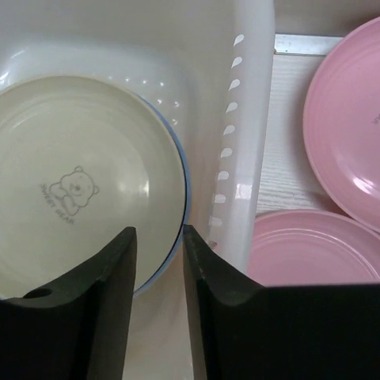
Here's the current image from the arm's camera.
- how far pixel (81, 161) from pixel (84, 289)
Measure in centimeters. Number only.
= 22.5
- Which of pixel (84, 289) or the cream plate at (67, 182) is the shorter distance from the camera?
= pixel (84, 289)
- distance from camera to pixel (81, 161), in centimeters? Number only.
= 28.1
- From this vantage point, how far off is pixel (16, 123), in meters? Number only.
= 0.256
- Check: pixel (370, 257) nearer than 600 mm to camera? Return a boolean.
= true
